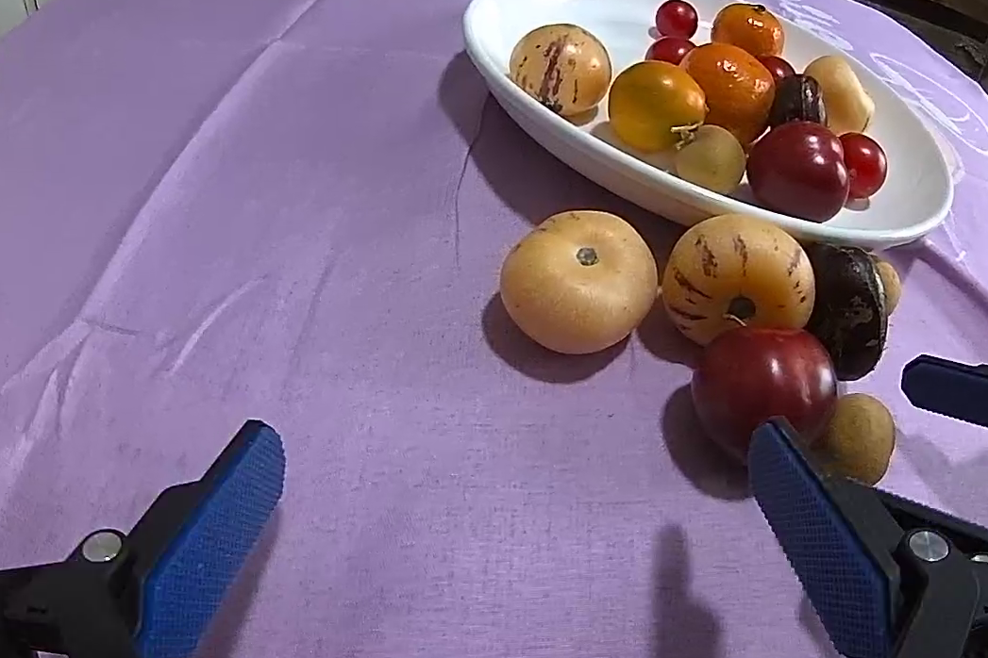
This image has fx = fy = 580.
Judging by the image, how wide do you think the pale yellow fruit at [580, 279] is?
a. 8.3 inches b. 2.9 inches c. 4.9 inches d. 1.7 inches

d. 1.7 inches

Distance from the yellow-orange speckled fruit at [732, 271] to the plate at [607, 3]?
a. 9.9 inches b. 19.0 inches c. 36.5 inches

a. 9.9 inches

